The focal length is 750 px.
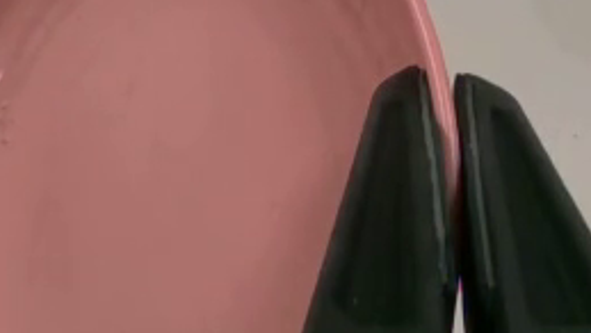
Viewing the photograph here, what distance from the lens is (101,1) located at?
0.643 feet

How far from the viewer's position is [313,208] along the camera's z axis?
150 millimetres

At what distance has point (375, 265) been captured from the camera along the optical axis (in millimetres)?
90

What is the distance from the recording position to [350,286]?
8.7cm

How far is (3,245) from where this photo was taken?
0.208m

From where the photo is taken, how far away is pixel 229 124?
168 millimetres

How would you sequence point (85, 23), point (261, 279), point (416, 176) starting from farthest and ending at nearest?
point (85, 23)
point (261, 279)
point (416, 176)

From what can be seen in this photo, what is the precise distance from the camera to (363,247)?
0.092 metres

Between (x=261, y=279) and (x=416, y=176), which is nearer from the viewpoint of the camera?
(x=416, y=176)

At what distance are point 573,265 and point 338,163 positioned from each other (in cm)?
6.8

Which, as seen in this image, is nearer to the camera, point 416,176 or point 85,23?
point 416,176

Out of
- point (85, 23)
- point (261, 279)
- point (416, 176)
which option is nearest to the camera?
point (416, 176)

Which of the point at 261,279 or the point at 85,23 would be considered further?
the point at 85,23

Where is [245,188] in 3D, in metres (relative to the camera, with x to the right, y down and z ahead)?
(-0.010, 0.004, 0.163)

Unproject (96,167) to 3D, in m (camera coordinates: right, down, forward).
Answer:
(-0.048, 0.000, 0.193)

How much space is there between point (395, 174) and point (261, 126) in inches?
2.57

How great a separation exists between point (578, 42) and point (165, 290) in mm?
588

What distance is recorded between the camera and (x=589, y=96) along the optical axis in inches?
24.25

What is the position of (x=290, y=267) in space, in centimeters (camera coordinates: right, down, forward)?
(0.0, 2.0, 15.3)

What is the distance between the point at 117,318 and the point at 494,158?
11.3 cm

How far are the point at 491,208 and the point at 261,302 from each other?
0.075 meters

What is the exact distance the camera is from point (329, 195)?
148 mm
